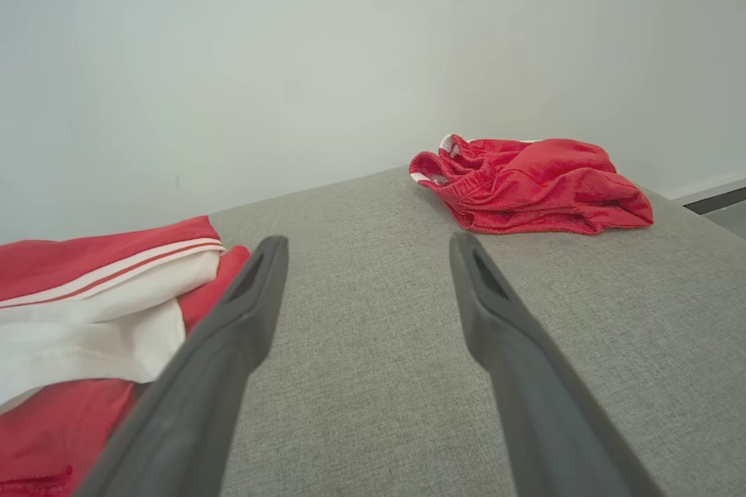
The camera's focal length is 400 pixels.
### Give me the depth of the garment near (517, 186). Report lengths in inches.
12.2 inches

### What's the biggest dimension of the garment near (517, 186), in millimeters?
181 millimeters

